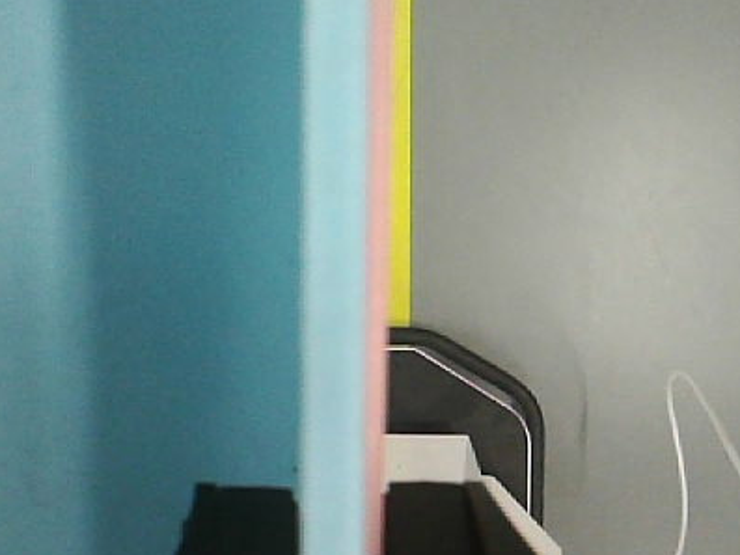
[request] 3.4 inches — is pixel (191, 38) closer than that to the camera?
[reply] No
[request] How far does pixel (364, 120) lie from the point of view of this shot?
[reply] Around 3.3 inches.
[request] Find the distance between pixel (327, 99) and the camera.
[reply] I'd estimate 3.3 inches.
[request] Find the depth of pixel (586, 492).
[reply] 43.0 inches.
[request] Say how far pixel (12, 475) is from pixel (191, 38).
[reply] Roughly 4.2 inches in a straight line.
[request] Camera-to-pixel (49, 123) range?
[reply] 8.2 inches.
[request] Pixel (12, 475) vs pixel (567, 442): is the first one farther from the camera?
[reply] No
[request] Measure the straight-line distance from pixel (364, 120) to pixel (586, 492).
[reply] approx 42.3 inches
